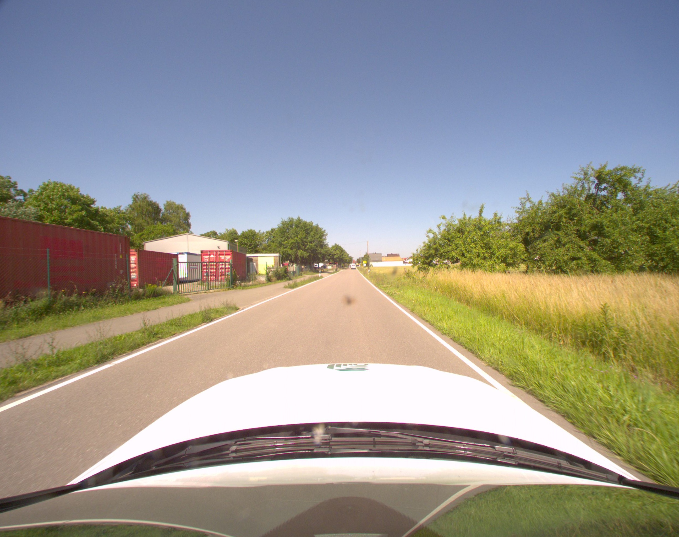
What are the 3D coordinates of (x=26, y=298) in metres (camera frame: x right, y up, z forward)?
(-9.58, -0.94, 7.66)

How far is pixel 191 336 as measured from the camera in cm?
583

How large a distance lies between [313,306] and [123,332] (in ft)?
18.3

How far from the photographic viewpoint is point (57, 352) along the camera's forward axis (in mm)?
4133

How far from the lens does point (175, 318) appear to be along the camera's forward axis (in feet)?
23.8

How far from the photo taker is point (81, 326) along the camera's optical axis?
6900 millimetres

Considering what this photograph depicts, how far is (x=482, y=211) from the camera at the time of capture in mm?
17490

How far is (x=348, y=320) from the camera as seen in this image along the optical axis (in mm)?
7200

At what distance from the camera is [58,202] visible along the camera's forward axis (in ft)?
121

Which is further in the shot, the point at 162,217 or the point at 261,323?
the point at 162,217

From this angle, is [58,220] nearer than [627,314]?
No

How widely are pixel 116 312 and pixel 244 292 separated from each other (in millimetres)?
7669

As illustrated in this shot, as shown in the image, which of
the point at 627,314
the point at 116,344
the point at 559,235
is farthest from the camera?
the point at 559,235

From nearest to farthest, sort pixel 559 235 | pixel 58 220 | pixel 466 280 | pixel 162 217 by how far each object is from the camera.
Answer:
pixel 466 280
pixel 559 235
pixel 58 220
pixel 162 217

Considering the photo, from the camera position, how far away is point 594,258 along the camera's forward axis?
14130mm

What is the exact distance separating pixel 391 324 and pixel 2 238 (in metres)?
11.1

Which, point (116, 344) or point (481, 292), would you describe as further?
point (481, 292)

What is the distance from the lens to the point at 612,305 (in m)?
5.00

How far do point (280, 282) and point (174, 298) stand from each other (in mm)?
14188

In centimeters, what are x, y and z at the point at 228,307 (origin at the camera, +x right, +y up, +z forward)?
(-428, -147, 939)

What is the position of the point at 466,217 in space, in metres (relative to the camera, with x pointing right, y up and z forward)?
(8.43, 3.37, 17.55)

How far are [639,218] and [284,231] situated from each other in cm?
5564

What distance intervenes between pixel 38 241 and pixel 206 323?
645 cm
